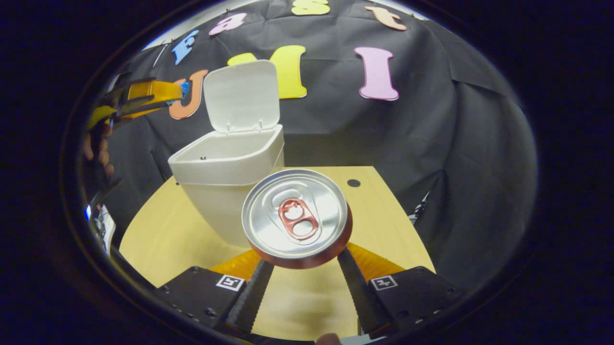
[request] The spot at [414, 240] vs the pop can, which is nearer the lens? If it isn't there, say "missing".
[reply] the pop can
